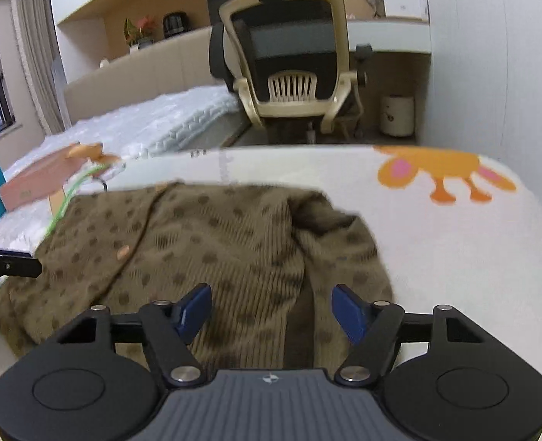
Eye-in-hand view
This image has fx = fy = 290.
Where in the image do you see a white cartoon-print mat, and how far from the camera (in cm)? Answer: x=458, y=253, 20 centimeters
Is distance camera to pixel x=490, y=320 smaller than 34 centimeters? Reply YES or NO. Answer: YES
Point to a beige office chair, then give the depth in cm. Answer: x=290, y=64, 99 centimeters
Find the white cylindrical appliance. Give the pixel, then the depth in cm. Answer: x=398, y=115, 160 centimeters
